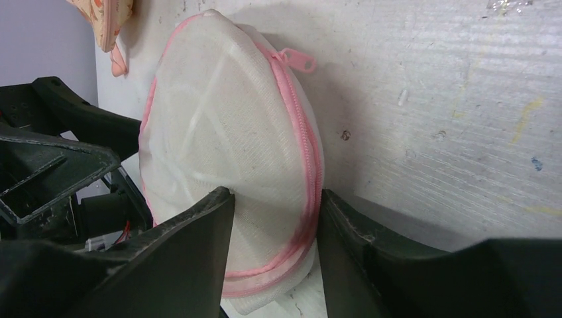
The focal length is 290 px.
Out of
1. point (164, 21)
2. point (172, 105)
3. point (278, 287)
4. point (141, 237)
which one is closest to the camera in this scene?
point (141, 237)

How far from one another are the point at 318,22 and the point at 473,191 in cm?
10.4

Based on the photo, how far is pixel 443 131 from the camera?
0.348ft

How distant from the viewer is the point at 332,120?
0.473 feet

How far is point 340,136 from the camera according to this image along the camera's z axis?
142 millimetres

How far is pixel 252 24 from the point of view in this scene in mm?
184

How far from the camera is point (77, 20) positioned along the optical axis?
22.08 inches

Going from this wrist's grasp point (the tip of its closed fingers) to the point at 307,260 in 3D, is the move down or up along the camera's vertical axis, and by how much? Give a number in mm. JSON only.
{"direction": "down", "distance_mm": 35}

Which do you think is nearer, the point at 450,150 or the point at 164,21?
the point at 450,150

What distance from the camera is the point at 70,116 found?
0.254 metres

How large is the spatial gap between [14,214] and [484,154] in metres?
0.275

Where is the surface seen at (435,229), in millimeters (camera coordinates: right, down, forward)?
(61, 28, 112)

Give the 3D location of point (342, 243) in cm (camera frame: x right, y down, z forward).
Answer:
(1.9, 2.6, 8.6)

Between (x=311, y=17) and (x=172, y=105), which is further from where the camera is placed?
(x=172, y=105)

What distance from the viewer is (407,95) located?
0.115 meters

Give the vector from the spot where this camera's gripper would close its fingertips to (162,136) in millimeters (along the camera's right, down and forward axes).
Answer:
(-72, -32, 34)

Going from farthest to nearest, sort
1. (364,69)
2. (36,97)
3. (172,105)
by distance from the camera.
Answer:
1. (36,97)
2. (172,105)
3. (364,69)

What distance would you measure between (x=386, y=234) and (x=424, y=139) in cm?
4.7

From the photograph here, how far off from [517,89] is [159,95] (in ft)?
0.586

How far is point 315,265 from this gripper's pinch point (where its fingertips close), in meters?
0.052

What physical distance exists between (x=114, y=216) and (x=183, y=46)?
1.207 ft

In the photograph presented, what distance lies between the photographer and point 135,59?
37.8 centimetres

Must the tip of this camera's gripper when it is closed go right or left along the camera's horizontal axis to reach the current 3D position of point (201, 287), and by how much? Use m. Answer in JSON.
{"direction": "left", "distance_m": 0.022}

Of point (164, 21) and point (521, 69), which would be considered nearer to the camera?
point (521, 69)

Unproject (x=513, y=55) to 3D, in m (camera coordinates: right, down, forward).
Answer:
(0.073, -0.032, 0.089)

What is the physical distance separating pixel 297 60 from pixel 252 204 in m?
0.081

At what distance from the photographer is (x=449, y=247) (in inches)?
4.29
